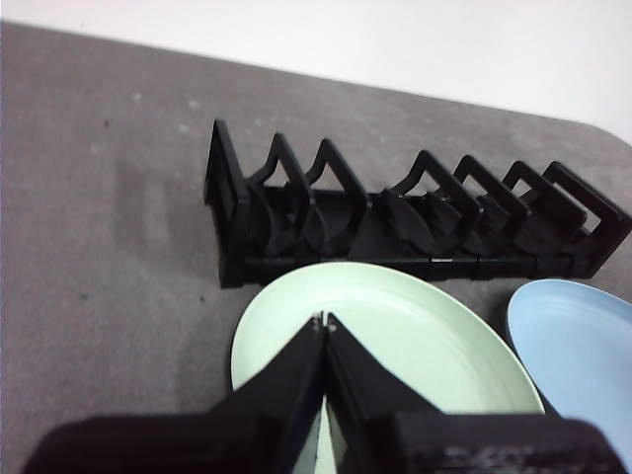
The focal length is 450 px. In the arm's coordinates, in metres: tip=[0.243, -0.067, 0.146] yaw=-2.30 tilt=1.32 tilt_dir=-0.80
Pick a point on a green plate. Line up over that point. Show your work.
Green plate: at (394, 347)
Where the gripper would land: below the image
Gap right in the image ≈ 0.094 m
Gap up in the image ≈ 0.132 m
Image right, in the arm's axes = (cos(yaw), sin(yaw)) = (cos(-2.30), sin(-2.30)) = (-0.666, -0.746)
Image up, in the arm's axes = (-sin(yaw), cos(yaw)) = (0.746, -0.666)
Move = gap right * image right + gap up * image up = 0.094 * (-0.666, -0.746) + 0.132 * (0.746, -0.666) = (0.036, -0.158) m
Target = tip + move = (0.243, -0.067) + (0.036, -0.158) = (0.279, -0.225) m
Distance to move = sqrt(0.036^2 + (-0.158)^2) = 0.162 m
Already lined up (within 0.02 m)? 0.162 >= 0.02, so no
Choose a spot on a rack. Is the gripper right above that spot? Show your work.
Rack: at (415, 218)
Where the gripper would land: below the image
Gap right in the image ≈ 0.124 m
Gap up in the image ≈ 0.277 m
Image right, in the arm's axes = (cos(yaw), sin(yaw)) = (cos(-2.30), sin(-2.30)) = (-0.666, -0.746)
Image up, in the arm's axes = (-sin(yaw), cos(yaw)) = (0.746, -0.666)
Move = gap right * image right + gap up * image up = 0.124 * (-0.666, -0.746) + 0.277 * (0.746, -0.666) = (0.124, -0.277) m
Target = tip + move = (0.243, -0.067) + (0.124, -0.277) = (0.367, -0.344) m
Distance to move = sqrt(0.124^2 + (-0.277)^2) = 0.303 m
Lined up (within 0.02 m)? 0.303 >= 0.02, so no
